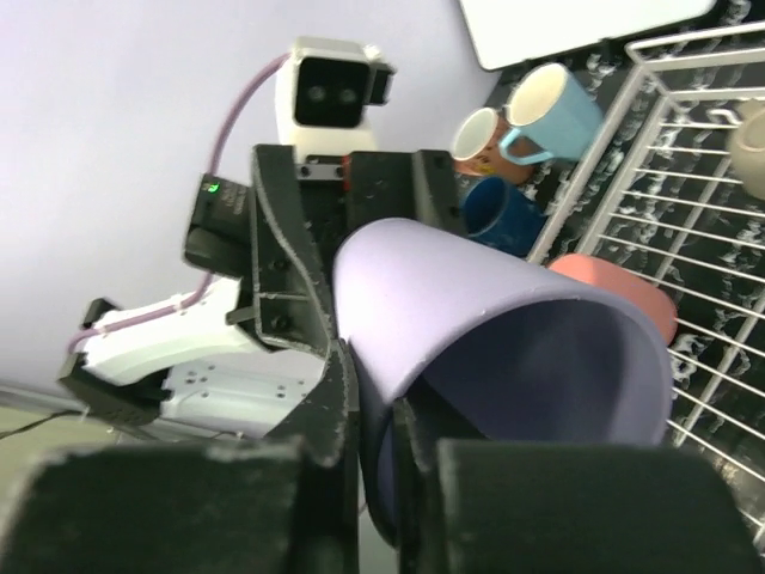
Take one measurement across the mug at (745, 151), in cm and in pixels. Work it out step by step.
Real size ≈ 7.2 cm
Edge pixels: (745, 101), (745, 190)
Size in the image = 190 - 101 = 89 px
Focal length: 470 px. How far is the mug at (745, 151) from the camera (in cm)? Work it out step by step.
Distance from the camera = focal length * real size / size in the image = 470 * 7.2 / 89 = 38.0 cm
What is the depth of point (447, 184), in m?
0.26
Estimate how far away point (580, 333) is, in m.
0.15
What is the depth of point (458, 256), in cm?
14.5
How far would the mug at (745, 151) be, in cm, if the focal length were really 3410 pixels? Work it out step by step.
Distance from the camera = focal length * real size / size in the image = 3410 * 7.2 / 89 = 275.9 cm
